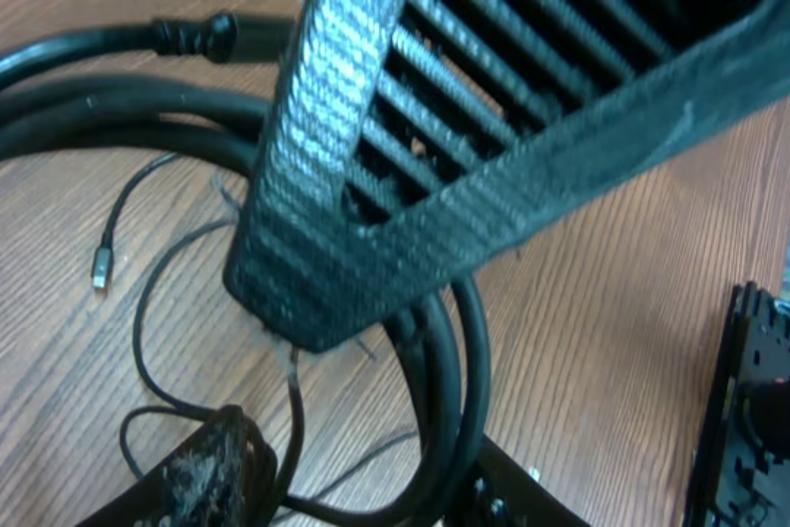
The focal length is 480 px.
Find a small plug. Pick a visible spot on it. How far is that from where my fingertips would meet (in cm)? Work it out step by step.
Where the fingertips would meet: pixel (343, 432), depth ≈ 9.5 cm
Small plug: pixel (101, 273), depth ≈ 32.8 cm
Ahead = object depth − fingertip depth = 32.8 − 9.5 = 23.3 cm
Right of the fingertips ≈ -17.0 cm
Down from the fingertips ≈ -2.8 cm
Distance = √(ahead² + right² + down²) = √(23.3² + (-17.0)² + (-2.8)²) = 29.0 cm
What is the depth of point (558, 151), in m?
0.051
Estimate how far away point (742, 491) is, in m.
0.386
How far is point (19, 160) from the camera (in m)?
0.341
